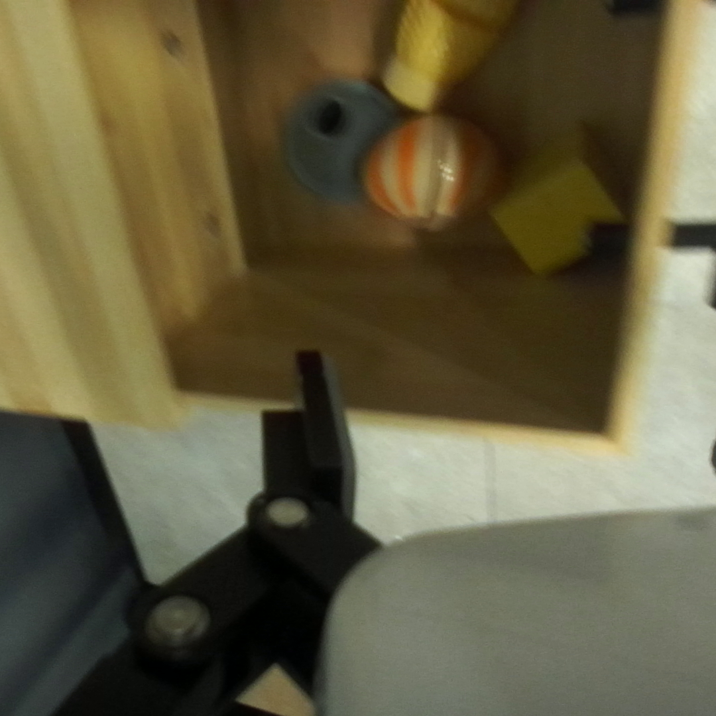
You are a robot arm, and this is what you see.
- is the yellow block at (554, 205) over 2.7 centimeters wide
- Yes
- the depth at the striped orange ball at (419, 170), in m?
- Roughly 0.306 meters
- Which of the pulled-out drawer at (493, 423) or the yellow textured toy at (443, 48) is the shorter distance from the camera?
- The pulled-out drawer
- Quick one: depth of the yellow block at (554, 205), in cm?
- Roughly 28.9 centimeters
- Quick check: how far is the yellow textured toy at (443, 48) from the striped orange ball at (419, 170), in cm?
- Roughly 4.9 centimeters
